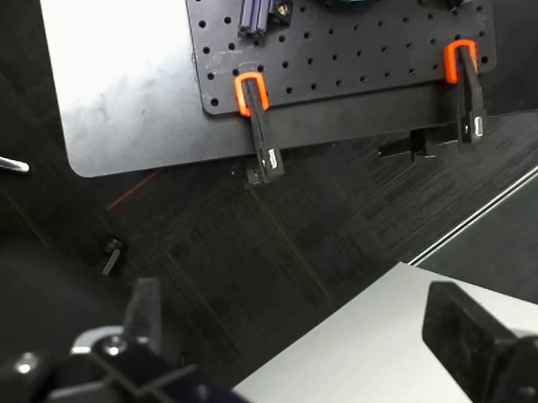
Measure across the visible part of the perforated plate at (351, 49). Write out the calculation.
Physical span ≈ 30.4 cm
Opposite edges: (194, 57), (495, 57)
Apparent span = 495 − 194 = 301 px
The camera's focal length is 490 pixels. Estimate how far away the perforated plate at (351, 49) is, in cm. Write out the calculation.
Distance = focal length × physical span ÷ apparent span = 490 × 30.4 ÷ 301 = 49.5 cm
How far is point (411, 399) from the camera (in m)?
0.848
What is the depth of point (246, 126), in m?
0.499
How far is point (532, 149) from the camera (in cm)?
141.2
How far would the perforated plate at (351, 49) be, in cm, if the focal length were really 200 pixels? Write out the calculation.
Distance = focal length × physical span ÷ apparent span = 200 × 30.4 ÷ 301 = 20.2 cm
